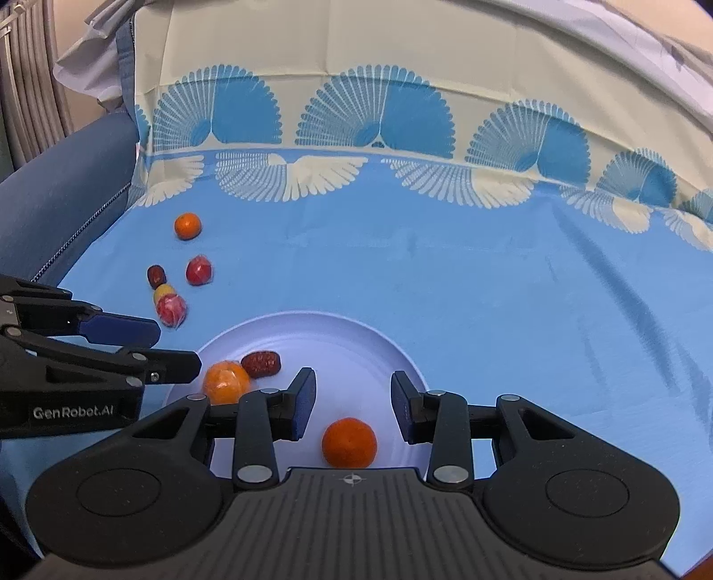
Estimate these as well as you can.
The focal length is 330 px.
The range from the camera to pixel 196,414 is 8 cm.
In this image, the depth of pixel 98,208 is roughly 43 cm.
Pixel 491,184 lies at a distance from pixel 196,414 of about 55 cm.
The camera sees pixel 358,211 at a depth of 45 cm.
Between pixel 621,353 and pixel 358,211, the distance is 38 cm.
Measured from the camera, pixel 274,520 is 4 cm away.
distance from pixel 274,520 to pixel 98,208 is roughly 60 cm
